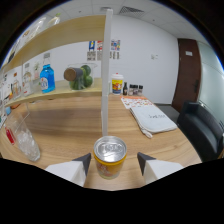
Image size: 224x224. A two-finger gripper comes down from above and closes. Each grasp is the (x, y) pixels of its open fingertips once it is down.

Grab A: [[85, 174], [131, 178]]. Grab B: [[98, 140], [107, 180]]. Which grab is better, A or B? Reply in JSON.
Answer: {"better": "B", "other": "misses"}

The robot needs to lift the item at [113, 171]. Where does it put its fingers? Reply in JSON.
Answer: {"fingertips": [[89, 155], [130, 158]]}

